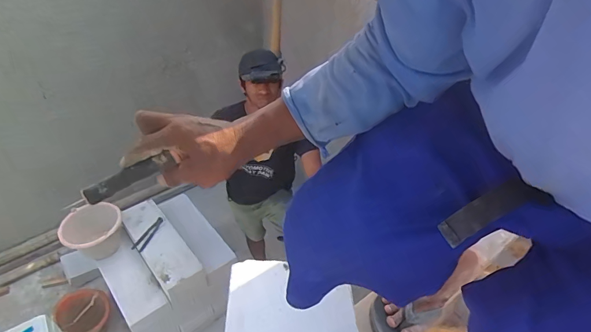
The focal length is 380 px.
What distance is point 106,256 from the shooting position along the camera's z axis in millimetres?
1649

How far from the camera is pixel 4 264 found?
187.2 centimetres

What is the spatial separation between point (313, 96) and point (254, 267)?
32.5 cm

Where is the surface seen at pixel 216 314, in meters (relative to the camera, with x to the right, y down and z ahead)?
(-0.415, 0.781, 1.976)

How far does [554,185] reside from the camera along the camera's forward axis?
0.246 metres

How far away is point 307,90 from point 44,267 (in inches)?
82.32

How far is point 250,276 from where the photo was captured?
0.586m

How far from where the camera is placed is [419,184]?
38.0 cm

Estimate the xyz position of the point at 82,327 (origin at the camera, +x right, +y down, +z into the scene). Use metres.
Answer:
(-0.981, 0.744, 1.728)

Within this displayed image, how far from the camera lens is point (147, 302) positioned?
5.162 feet

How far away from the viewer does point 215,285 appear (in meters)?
1.768

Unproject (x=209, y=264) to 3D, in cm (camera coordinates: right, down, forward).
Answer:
(-38.7, 44.1, 169.0)

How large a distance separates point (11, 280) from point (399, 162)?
2.181m

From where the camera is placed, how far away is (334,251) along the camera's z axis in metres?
0.397

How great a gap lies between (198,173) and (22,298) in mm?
1967

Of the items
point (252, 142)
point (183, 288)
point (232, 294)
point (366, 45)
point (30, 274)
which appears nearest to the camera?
point (366, 45)

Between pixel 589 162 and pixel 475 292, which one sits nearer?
pixel 589 162

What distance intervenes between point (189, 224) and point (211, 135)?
1401mm

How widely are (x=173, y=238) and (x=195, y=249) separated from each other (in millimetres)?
105

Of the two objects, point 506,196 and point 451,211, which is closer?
point 506,196

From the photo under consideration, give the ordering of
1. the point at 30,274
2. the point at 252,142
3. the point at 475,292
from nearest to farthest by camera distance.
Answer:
the point at 252,142 → the point at 475,292 → the point at 30,274

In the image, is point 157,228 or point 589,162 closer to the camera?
point 589,162

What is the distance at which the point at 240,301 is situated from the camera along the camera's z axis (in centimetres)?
55.6
